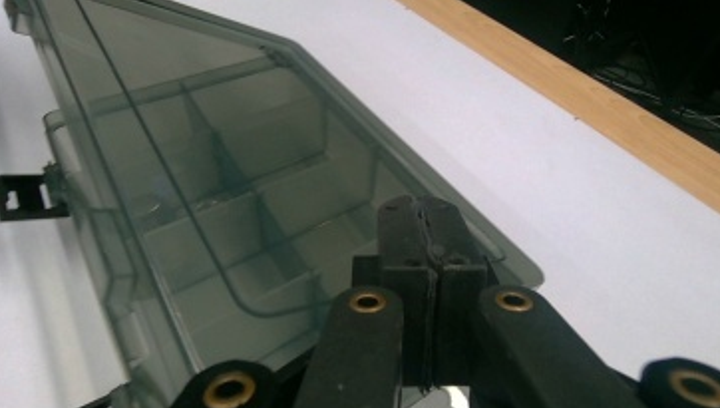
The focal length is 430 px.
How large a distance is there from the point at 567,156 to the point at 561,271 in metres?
0.097

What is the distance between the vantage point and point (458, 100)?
31.6cm

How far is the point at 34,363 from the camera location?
0.570ft

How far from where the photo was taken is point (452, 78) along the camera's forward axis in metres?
0.336

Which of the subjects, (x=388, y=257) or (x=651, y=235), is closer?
(x=388, y=257)

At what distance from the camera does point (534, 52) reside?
1.361 feet

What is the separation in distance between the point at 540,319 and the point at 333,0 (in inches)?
16.31

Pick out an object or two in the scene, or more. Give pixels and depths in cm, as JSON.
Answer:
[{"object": "latch", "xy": [20, 198], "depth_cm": 18.7}]

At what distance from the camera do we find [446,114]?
0.995 feet

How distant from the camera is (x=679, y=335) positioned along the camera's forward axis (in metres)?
0.198

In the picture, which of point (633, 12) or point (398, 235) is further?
point (633, 12)

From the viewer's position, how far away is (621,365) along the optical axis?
0.186 metres

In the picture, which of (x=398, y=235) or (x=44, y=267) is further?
(x=44, y=267)

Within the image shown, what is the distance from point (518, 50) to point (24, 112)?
15.76 inches

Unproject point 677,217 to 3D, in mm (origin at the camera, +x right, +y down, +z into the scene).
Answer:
(189, 8, 249)

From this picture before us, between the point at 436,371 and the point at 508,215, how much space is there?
0.587 feet

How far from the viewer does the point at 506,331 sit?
0.203ft

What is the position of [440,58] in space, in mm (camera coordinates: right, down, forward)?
(67, -120, 355)
